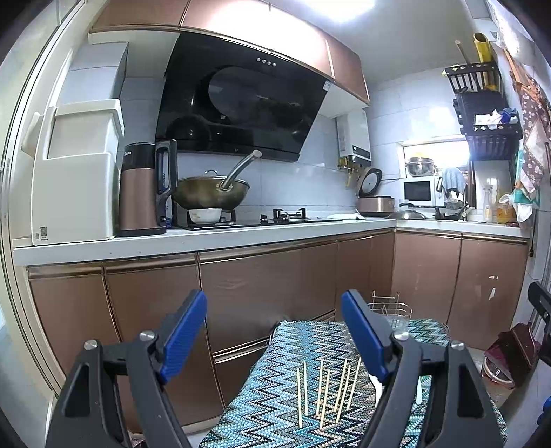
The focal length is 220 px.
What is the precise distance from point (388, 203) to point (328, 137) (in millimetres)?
733

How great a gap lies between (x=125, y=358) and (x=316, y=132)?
1.755 meters

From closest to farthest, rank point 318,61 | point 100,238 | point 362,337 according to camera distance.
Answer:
point 362,337, point 100,238, point 318,61

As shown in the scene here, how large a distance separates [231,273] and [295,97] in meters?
0.978

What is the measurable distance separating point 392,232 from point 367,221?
0.358 metres

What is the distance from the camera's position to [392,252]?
1.217m

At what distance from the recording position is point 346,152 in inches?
65.23

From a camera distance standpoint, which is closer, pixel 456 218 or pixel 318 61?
pixel 318 61

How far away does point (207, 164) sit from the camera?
3.678 feet

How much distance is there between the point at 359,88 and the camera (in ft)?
4.114

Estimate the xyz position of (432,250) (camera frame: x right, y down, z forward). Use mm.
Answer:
(918, 144, 1004)

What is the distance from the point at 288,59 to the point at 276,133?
44.8 cm

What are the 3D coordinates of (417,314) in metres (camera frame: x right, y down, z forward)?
(0.906, 0.562, 1.057)

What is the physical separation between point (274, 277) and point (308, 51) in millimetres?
1253

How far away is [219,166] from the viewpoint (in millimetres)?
1161

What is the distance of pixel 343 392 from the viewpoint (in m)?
0.352

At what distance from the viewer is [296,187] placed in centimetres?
148.2

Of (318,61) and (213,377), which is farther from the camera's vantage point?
(318,61)

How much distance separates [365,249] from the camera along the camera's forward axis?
100.8 centimetres

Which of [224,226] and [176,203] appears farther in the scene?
[176,203]

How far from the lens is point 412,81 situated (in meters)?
1.392

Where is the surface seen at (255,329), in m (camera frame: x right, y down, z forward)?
(-0.068, 0.351, 0.656)

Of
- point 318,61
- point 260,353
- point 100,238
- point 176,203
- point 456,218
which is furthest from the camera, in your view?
point 456,218
